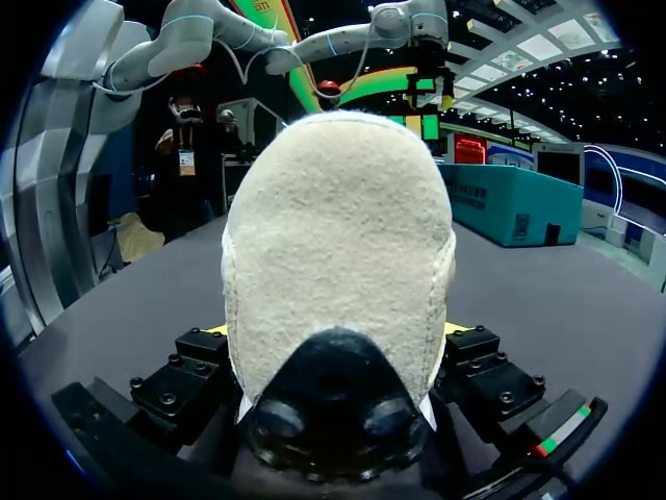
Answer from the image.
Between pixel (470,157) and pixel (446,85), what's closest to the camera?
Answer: Should be pixel (446,85).
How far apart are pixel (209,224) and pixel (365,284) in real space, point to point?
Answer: roughly 52.1 cm
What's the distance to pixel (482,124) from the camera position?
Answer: Around 625.5 cm.
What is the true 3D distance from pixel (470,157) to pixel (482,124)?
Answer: roughly 170.1 cm
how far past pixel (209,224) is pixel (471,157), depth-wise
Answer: That's about 595.5 cm.
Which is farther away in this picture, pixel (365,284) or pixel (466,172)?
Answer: It's pixel (466,172).
